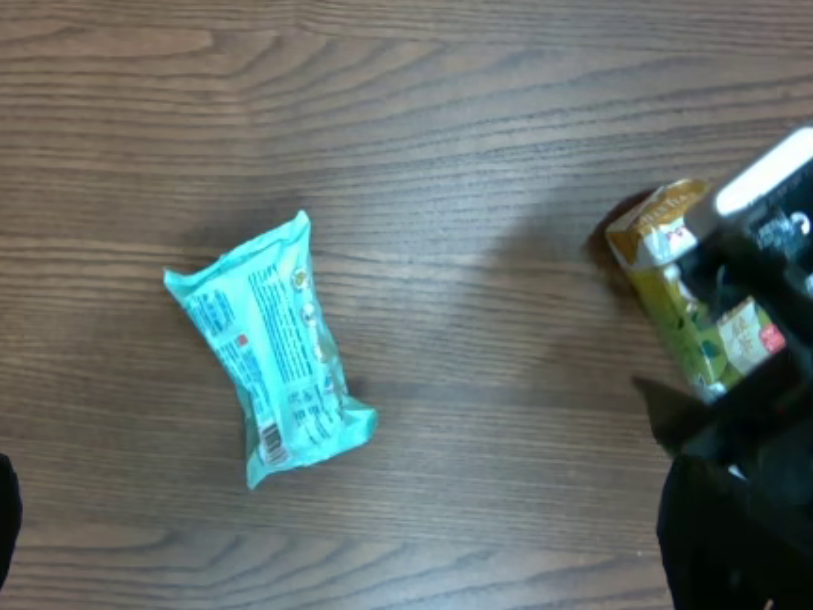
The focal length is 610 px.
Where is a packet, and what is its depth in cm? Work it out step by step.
Position in the image: (247, 300)
Endpoints: (235, 249), (323, 459)
Size in pixels = sqrt((323 - 235)^2 + (459 - 249)^2) = 228 px
Actual size ≈ 11.8 cm
Distance from the camera = focal length * actual size / size in pixels = 610 * 11.8 / 228 = 31.6 cm
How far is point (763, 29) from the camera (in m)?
0.341
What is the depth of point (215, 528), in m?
0.346
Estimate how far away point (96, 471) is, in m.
0.347
